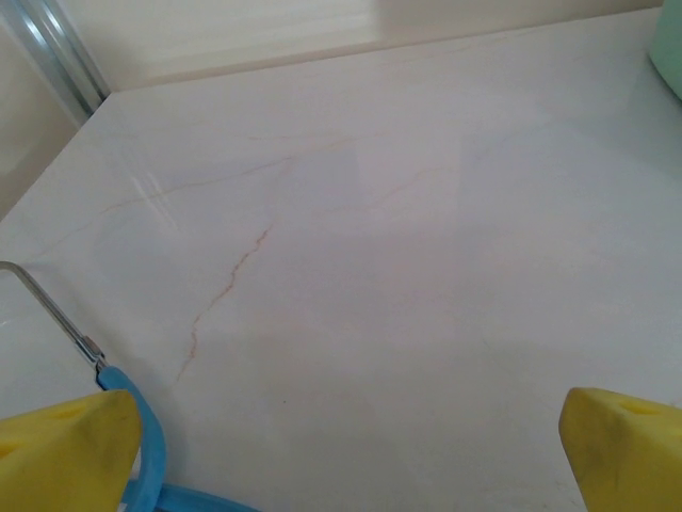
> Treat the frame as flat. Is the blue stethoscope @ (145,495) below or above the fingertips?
below
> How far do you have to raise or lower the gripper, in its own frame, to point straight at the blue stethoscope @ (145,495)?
down by 0.062 metres
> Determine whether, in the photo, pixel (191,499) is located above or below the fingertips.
below
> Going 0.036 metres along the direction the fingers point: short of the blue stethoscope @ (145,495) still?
nope
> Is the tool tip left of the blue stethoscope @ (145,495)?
nope
